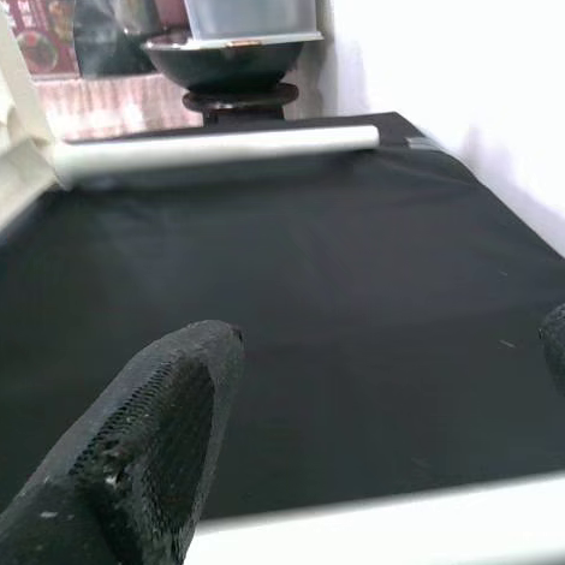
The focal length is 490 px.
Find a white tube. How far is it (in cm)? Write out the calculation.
Position in the image: (77, 161)
Endpoints: (54, 165), (376, 145)
Span in the image = √((376 - 54)² + (165 - 145)²) = 323 px
Physical span ≈ 37.4 cm
Depth = focal length × physical span / span in the image = 490 × 37.4 / 323 = 56.7 cm
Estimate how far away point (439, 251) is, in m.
0.423
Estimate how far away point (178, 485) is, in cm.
7.0
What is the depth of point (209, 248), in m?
0.440
